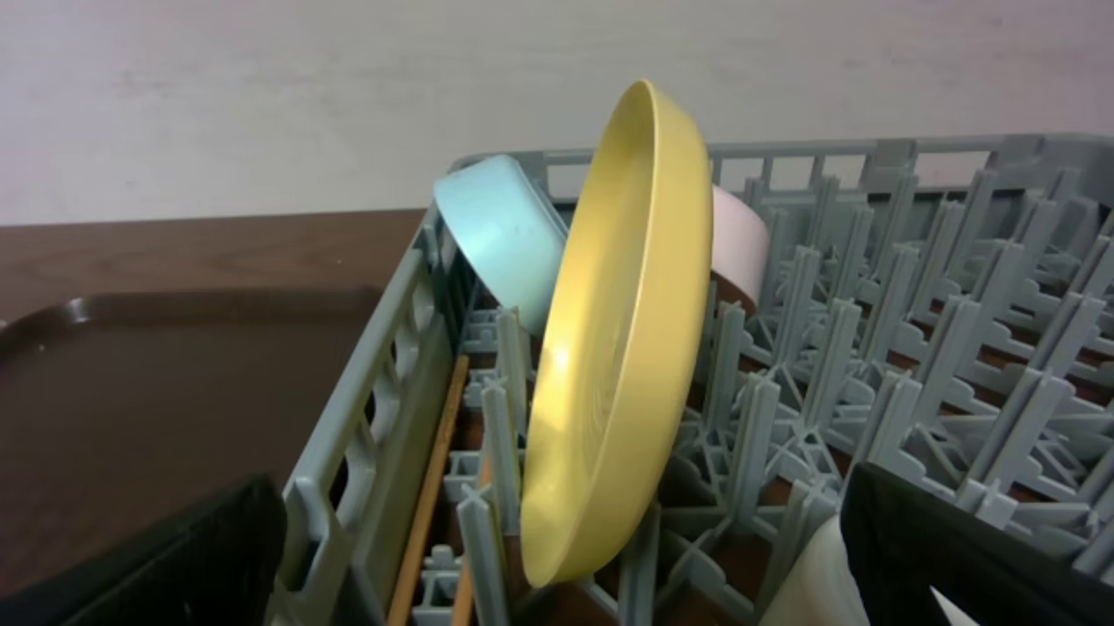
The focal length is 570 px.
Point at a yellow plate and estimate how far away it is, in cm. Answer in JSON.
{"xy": [655, 249], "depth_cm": 13.8}
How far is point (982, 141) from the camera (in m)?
0.426
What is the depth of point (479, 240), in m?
0.301
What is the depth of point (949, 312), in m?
0.265
